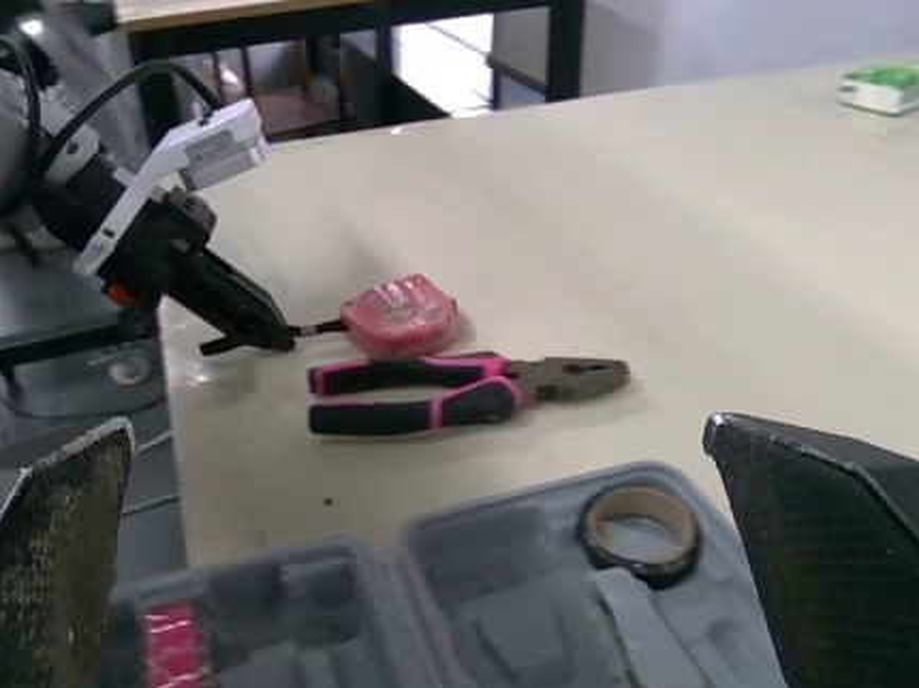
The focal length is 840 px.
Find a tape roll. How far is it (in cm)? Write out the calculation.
Pixel: (627, 501)
Endpoints: (585, 512), (697, 554)
Size in the image = √((697 − 585)² + (554 − 512)²) = 120 px
Real size ≈ 4.2 cm
Distance = focal length × real size / size in the image = 840 × 4.2 / 120 = 29.4 cm
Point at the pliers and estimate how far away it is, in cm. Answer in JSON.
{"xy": [490, 383], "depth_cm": 38.8}
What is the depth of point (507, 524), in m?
0.315
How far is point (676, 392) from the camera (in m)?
0.400
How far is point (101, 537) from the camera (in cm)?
9.2
